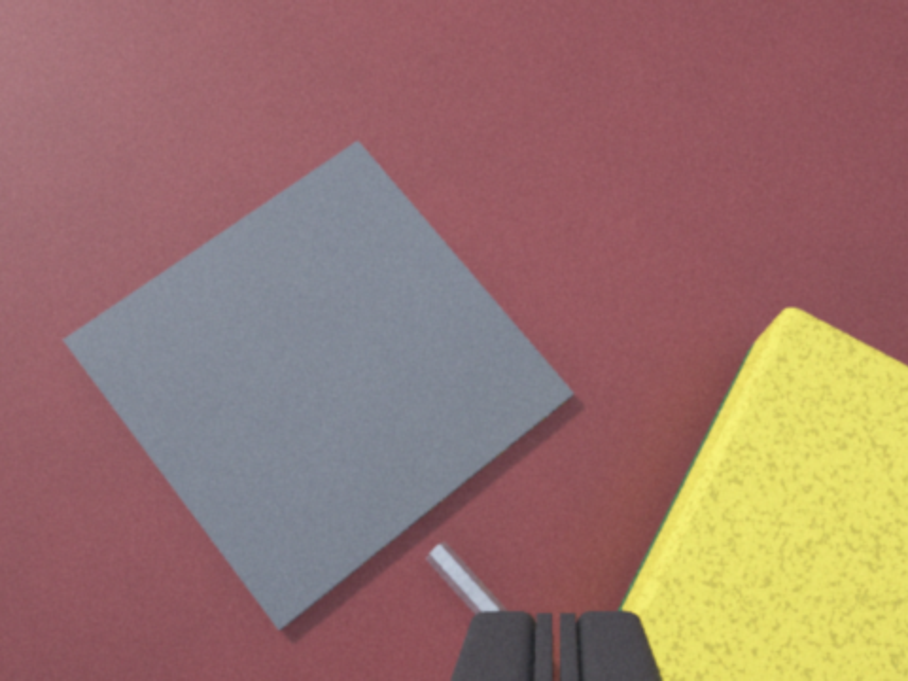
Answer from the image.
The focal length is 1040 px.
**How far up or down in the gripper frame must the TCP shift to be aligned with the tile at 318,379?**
12 mm up.

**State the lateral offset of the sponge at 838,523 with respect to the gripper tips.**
54 mm right.

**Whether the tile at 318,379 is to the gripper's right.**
No.

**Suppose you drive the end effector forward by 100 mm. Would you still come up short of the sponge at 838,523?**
No.

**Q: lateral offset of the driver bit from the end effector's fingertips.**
19 mm left.

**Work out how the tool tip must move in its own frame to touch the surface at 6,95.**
128 mm left, then 71 mm up, then 126 mm forward.

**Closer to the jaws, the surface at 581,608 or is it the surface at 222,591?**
The surface at 581,608.

